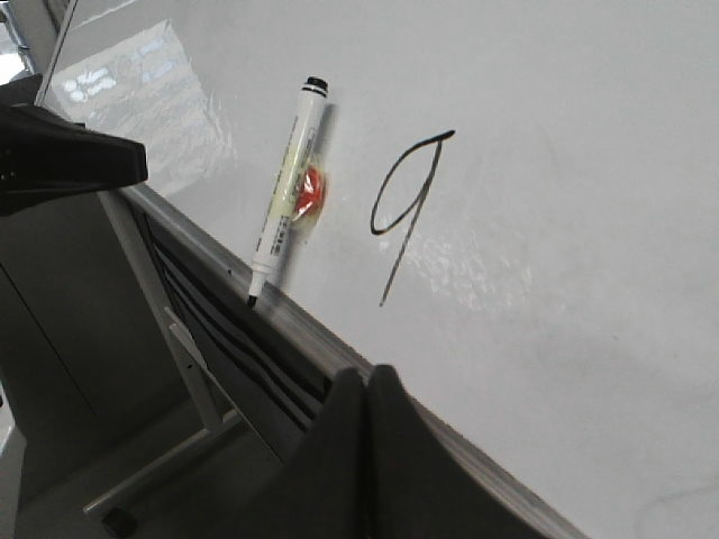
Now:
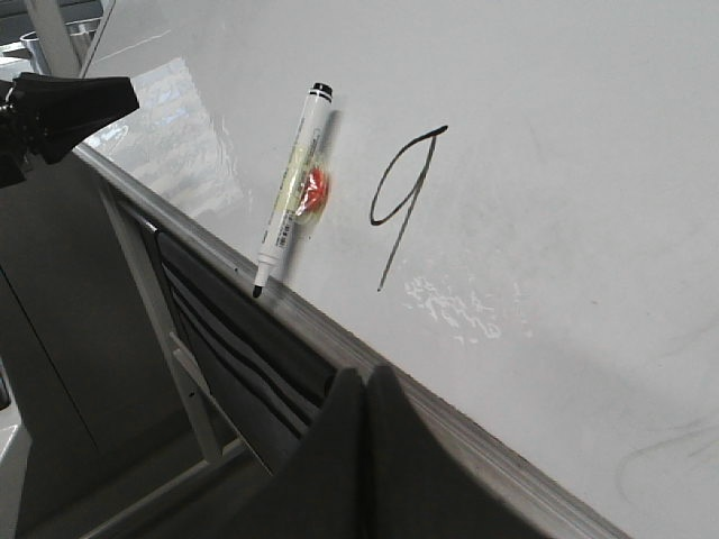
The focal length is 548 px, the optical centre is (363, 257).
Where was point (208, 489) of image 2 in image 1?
[209, 455]
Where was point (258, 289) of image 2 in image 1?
[253, 299]
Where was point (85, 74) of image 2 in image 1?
[64, 44]
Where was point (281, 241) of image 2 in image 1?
[276, 249]
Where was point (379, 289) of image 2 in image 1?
[381, 303]
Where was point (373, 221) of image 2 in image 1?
[374, 230]
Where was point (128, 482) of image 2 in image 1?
[130, 450]
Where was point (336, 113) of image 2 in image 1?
[332, 108]
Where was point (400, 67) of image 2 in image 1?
[401, 60]
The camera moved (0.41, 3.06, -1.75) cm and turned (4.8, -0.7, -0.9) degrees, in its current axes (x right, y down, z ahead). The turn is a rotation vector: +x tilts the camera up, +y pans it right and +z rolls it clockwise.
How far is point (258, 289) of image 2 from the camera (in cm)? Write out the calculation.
Match in image 1: (253, 299)
Lens distortion: small
Without the rotation = (253, 299) rotated by (-4.8, 0.7, 0.9) degrees = (258, 344)
Disparity in y = 344 − 289 = 55 px
Pixels from centre = 344 − 257 = 87 px
Depth = (focal length × move down − pixels from centre × move ahead) ÷ disparity = (548 × 3.06 − 87 × (-1.75)) ÷ 55 = (1676.88 − (-152.25)) ÷ 55 = 1829.13 ÷ 55 = 33.3 cm
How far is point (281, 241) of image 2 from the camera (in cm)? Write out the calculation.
Match in image 1: (276, 249)
Lens distortion: small
Without the rotation = (276, 249) rotated by (-4.8, 0.7, 0.9) degrees = (282, 294)
Disparity in y = 294 − 241 = 53 px
Pixels from centre = 294 − 257 = 37 px
Depth = (focal length × move down − pixels from centre × move ahead) ÷ disparity = (548 × 3.06 − 37 × (-1.75)) ÷ 53 = (1676.88 − (-64.75)) ÷ 53 = 1741.63 ÷ 53 = 32.9 cm
